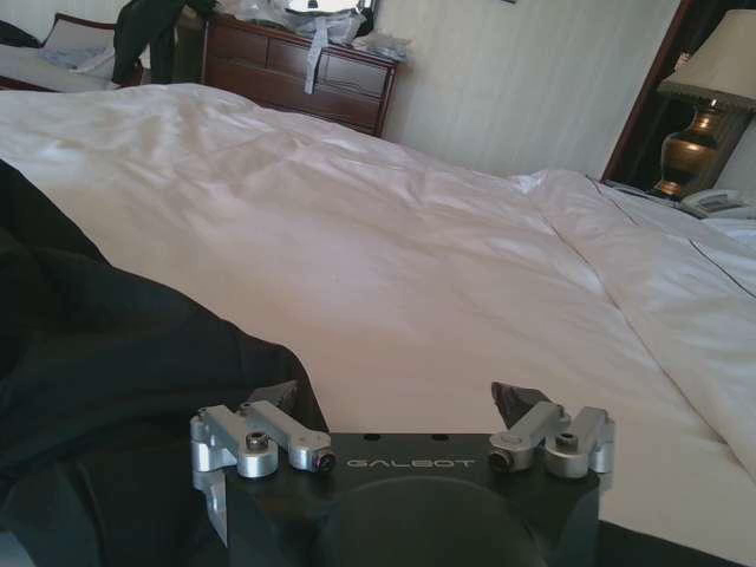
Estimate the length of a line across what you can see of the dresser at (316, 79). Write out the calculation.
Actual span: about 115.8 cm
Opposite edges: (204, 49), (390, 99)
Span in the image = sqrt((390 - 204)^2 + (99 - 49)^2) = 193 px
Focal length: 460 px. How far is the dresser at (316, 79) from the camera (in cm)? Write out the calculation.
Distance from the camera = focal length * actual span / span in the image = 460 * 115.8 / 193 = 276.0 cm
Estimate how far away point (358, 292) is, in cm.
44.3
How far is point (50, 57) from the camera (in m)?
2.732
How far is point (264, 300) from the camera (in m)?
0.403
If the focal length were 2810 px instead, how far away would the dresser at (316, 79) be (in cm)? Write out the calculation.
Distance from the camera = focal length * actual span / span in the image = 2810 * 115.8 / 193 = 1686.0 cm
